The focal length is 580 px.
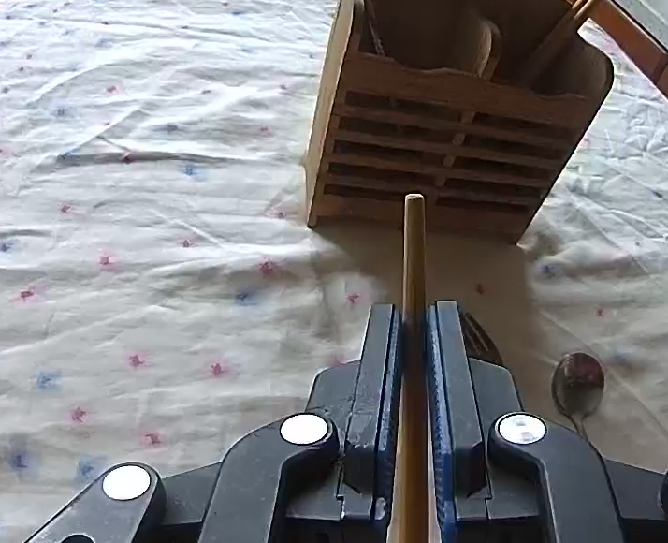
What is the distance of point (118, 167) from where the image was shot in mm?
334

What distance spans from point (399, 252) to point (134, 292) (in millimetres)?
153

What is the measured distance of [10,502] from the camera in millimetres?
203

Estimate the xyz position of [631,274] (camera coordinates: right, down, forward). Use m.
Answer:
(0.207, 0.008, 0.369)

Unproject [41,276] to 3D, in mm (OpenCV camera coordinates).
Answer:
(-152, 8, 275)

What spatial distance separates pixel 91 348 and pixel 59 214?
3.47 inches

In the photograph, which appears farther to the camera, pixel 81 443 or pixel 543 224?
pixel 543 224

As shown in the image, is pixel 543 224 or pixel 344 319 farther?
pixel 543 224

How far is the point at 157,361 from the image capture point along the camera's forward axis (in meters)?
0.264

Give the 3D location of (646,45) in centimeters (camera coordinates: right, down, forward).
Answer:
(43.0, -30.3, 67.0)

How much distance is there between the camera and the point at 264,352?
0.920 feet

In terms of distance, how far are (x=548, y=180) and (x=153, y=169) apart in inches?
9.43

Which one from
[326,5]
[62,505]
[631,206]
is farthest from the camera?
[326,5]

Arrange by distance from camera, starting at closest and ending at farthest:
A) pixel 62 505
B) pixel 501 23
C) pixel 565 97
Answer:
pixel 62 505 < pixel 565 97 < pixel 501 23

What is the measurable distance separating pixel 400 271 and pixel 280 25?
0.275 meters

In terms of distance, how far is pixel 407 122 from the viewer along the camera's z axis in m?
0.286

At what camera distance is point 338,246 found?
33.3 cm

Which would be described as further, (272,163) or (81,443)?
(272,163)

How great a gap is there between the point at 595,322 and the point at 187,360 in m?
0.241

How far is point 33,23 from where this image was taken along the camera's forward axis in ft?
1.341

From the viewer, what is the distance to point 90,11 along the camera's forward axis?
17.19 inches

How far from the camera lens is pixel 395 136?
0.294m

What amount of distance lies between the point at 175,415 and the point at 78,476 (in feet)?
0.178
